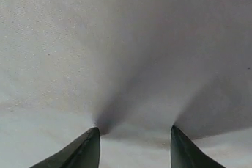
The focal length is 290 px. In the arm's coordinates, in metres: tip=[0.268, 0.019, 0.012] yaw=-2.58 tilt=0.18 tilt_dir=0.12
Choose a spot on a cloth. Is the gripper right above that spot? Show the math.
Cloth: pixel (124, 12)
Going straight down, the gripper lands at: (134, 132)
Error right in the picture: about 0.000 m
Error up in the picture: about 0.070 m
Picture right, in the arm's axes = (cos(yaw), sin(yaw)) = (cos(-2.58), sin(-2.58)) = (-0.846, -0.533)
Picture up, in the arm's axes = (-sin(yaw), cos(yaw)) = (0.533, -0.846)
Move = error right * picture right + error up * picture up = 0.000 * (-0.846, -0.533) + 0.070 * (0.533, -0.846) = (0.037, -0.059) m
New position = tip + move = (0.268, 0.019) + (0.037, -0.059) = (0.305, -0.040) m
Distance to move = sqrt(0.037^2 + (-0.059)^2) = 0.070 m
Lined up (within 0.02 m)? 0.070 >= 0.02, so no
